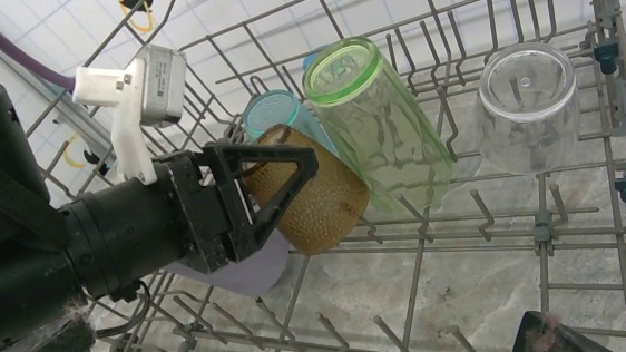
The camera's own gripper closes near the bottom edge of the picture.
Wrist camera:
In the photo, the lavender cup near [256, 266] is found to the left of the gripper.
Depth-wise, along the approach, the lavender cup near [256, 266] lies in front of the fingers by 24.9 cm.
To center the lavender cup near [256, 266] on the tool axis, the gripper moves 3.8 cm to the left and 17.2 cm down.
